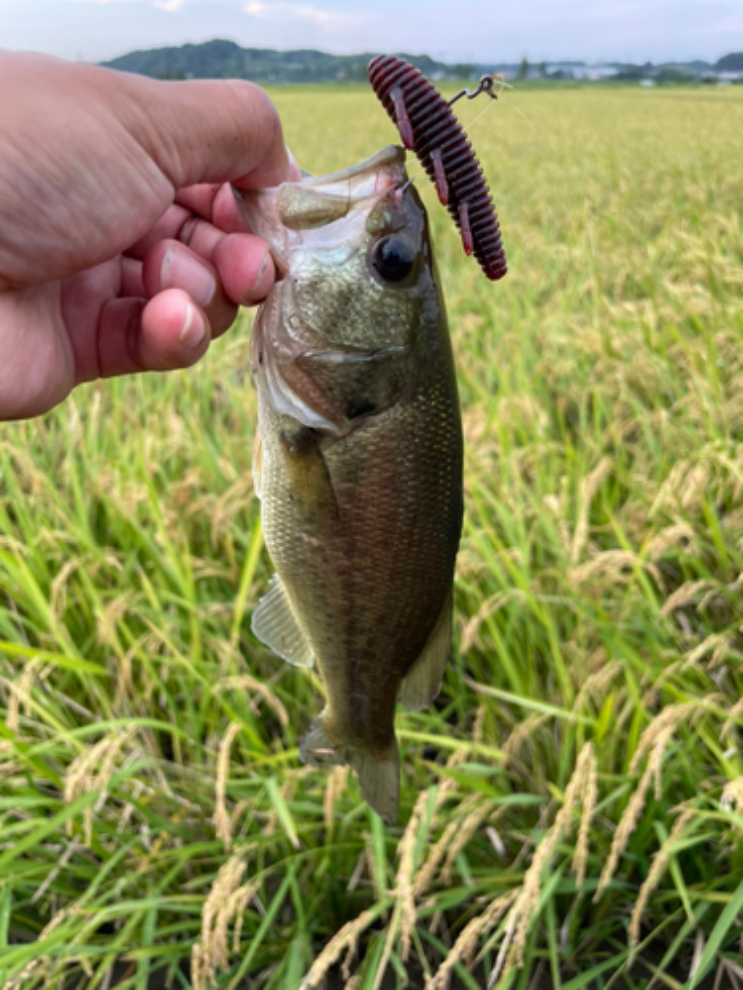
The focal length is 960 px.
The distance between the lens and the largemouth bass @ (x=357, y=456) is 349 millimetres.
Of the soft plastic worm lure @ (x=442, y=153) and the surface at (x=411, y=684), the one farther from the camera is the surface at (x=411, y=684).
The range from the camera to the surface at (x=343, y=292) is 352 millimetres.
